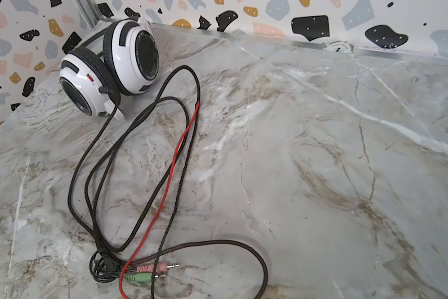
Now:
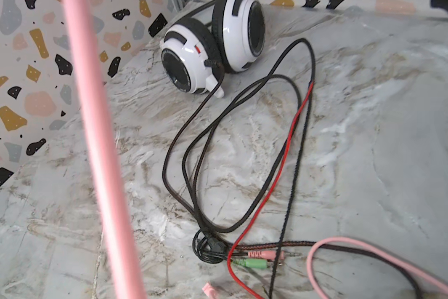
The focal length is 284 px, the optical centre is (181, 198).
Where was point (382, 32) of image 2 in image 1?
[255, 55]
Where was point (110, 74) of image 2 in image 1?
[25, 95]
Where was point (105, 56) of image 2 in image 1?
[17, 77]
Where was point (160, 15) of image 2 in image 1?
[74, 33]
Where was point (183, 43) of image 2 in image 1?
[76, 72]
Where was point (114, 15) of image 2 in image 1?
[21, 36]
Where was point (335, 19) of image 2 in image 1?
[221, 42]
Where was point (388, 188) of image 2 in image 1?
[250, 198]
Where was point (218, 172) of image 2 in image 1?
[118, 193]
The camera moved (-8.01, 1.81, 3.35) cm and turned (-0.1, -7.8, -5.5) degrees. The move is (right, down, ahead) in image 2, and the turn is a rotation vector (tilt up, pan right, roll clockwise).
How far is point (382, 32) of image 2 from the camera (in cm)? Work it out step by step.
Match in image 1: (255, 55)
Lens distortion: small, but non-square pixels can throw off triangulation
Depth ≈ 38.3 cm
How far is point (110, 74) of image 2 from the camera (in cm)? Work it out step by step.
Match in image 1: (25, 95)
Lens distortion: small, but non-square pixels can throw off triangulation
Depth ≈ 67.8 cm
